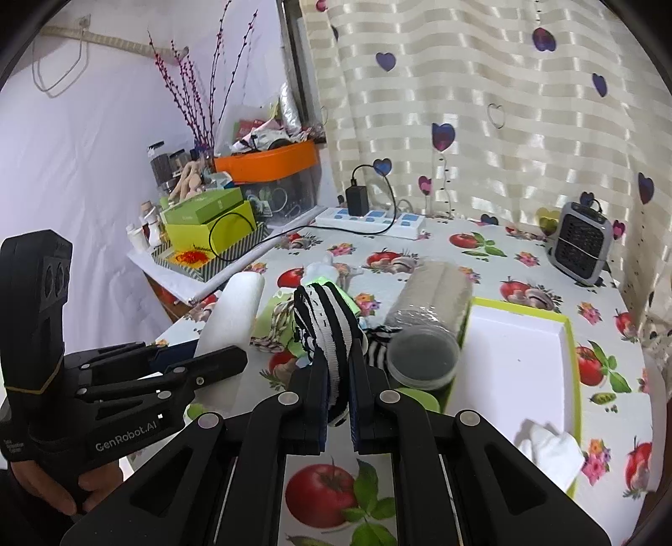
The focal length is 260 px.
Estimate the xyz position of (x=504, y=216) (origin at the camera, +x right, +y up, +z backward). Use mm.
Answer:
(394, 152, -490)

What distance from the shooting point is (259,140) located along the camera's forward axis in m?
0.561

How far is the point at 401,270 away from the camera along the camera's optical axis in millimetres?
432

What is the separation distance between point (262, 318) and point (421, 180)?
0.485m

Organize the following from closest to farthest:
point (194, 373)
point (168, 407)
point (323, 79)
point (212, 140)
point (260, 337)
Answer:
point (168, 407), point (194, 373), point (260, 337), point (323, 79), point (212, 140)

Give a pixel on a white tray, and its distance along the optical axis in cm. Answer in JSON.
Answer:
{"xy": [521, 366], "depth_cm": 23.5}

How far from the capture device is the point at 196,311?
1.394ft

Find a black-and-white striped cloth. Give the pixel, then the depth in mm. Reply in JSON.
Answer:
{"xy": [326, 332], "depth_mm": 110}

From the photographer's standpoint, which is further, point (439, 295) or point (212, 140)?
point (212, 140)

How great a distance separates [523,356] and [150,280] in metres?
1.248

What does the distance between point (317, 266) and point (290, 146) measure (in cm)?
37.9

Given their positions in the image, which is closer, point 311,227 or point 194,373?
point 194,373

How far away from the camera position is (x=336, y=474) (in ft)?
0.623

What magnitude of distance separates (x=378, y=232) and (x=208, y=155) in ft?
2.124

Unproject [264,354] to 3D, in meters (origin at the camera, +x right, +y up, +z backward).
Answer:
(-0.093, -0.096, -0.326)

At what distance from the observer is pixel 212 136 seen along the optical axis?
28.26 inches

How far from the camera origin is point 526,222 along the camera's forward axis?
46.2 cm

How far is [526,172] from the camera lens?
15.56 inches

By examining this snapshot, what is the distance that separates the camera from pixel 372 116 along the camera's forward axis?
0.508m
